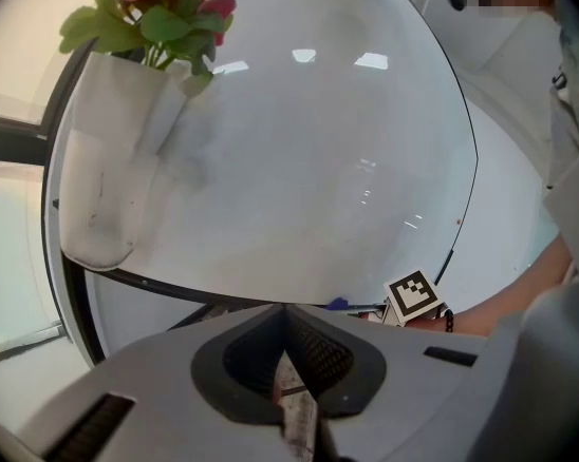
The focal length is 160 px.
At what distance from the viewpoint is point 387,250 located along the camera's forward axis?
31.9 cm

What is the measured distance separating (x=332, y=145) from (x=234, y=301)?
0.827 feet

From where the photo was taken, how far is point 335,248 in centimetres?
25.1

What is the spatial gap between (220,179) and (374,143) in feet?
0.75

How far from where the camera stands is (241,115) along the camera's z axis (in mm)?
137

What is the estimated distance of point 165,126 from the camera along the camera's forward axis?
113 mm

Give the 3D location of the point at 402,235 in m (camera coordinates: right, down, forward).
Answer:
(0.262, 0.013, 0.327)

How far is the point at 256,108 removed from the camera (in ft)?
0.46

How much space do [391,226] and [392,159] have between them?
0.13 metres

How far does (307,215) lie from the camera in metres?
0.21

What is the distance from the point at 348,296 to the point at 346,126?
0.32 meters

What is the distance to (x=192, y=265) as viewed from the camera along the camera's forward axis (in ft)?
0.57

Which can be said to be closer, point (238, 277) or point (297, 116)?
point (297, 116)

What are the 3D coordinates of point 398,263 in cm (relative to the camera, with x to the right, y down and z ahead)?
(28.7, 8.6, 36.9)

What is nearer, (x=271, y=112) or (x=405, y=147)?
(x=271, y=112)

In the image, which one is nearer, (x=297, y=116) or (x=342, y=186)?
(x=297, y=116)

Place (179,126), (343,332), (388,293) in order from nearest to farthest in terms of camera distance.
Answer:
(343,332)
(179,126)
(388,293)

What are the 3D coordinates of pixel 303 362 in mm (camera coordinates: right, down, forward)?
(9, 79, 80)

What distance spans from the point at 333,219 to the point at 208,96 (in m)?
0.22

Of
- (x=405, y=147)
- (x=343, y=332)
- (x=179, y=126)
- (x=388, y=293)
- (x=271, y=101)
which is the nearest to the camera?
(x=343, y=332)

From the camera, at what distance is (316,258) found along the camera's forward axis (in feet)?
0.80

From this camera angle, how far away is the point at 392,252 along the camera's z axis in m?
0.33

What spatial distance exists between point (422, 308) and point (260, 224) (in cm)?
23.6
